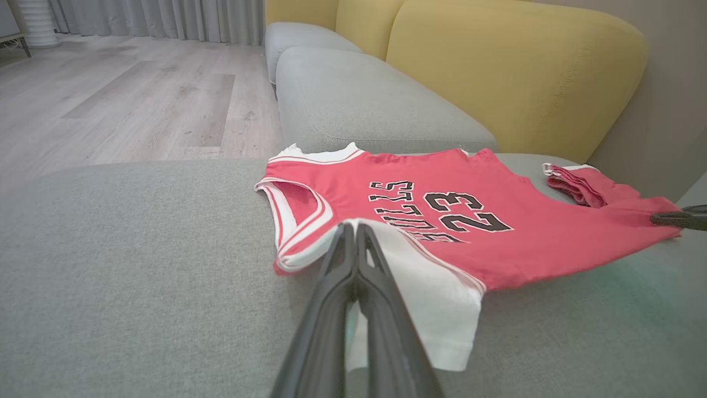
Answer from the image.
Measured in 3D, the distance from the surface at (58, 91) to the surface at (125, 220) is 74 inches.
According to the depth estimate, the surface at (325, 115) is 26 inches from the camera.
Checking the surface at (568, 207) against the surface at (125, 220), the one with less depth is the surface at (125, 220).
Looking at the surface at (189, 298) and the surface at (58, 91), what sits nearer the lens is the surface at (189, 298).
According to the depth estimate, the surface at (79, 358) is 7 inches from the camera.
